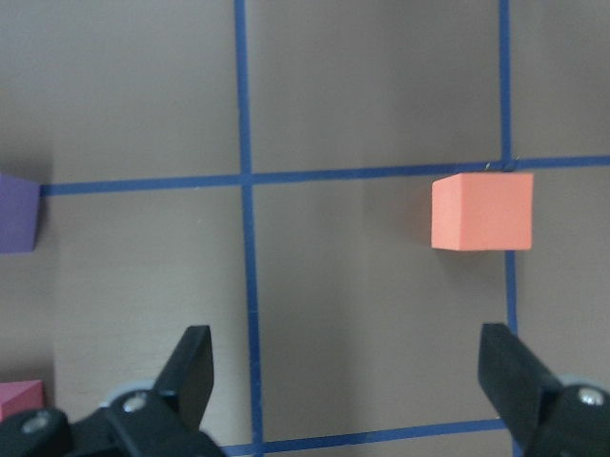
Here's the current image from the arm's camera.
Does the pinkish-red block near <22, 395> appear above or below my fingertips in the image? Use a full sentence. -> The pinkish-red block near <22, 395> appears below the fingertips in the image.
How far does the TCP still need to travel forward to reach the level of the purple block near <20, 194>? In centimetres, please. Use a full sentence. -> For the fingertips to be even with the purple block near <20, 194>, the arm must advance 19.9 cm.
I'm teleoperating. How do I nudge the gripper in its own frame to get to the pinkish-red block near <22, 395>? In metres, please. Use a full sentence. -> Move 0.247 m to the left, 0.134 m down and 0.165 m forward.
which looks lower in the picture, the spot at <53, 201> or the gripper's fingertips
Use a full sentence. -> In the picture, the gripper's fingertips appear lower than the spot at <53, 201>.
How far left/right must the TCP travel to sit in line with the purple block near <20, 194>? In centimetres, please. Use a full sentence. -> The lateral offset of the purple block near <20, 194> from the gripper fingertips is 24.9 cm to the left.
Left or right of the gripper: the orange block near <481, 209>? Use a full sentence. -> In this image, the orange block near <481, 209> sits on the gripper's right.
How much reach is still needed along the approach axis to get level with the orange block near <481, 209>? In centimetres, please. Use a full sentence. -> Counting only the direction the gripper points, the orange block near <481, 209> is ahead of the jaw tips by 20.3 cm.
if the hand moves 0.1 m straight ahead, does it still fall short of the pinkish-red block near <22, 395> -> yes
